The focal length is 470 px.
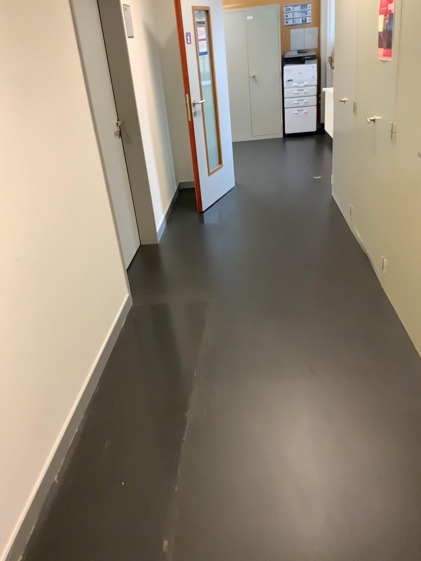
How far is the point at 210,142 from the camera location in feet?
15.4

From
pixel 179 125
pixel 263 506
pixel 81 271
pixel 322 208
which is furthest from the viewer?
pixel 179 125

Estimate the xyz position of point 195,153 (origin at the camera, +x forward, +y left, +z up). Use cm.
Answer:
(436, 13, 113)

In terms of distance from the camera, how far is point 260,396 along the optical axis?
7.07ft

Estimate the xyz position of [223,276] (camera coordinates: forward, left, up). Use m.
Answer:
(3.31, -0.10, -0.01)

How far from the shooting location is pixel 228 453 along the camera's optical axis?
1882 millimetres

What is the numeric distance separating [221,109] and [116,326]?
2927 mm

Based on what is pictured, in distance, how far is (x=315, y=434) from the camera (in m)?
1.92

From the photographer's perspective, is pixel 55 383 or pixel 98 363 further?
pixel 98 363

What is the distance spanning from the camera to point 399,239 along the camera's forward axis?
2496mm

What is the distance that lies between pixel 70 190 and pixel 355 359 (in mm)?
1612

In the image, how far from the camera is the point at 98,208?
103 inches

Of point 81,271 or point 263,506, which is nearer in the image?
point 263,506

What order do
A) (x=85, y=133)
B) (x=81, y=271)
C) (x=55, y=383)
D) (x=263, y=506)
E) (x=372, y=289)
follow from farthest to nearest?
1. (x=372, y=289)
2. (x=85, y=133)
3. (x=81, y=271)
4. (x=55, y=383)
5. (x=263, y=506)

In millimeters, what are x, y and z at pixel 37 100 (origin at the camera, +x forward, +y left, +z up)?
(1876, 694, 699)

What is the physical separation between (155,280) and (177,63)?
2.26m

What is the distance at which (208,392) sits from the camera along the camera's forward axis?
223cm

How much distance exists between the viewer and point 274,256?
3.51m

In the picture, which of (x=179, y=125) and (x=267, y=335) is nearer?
(x=267, y=335)

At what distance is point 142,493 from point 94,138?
6.14 ft

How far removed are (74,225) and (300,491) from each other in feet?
4.93

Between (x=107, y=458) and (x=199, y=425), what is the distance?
1.34ft

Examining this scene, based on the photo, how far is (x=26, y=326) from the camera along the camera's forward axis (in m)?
1.70
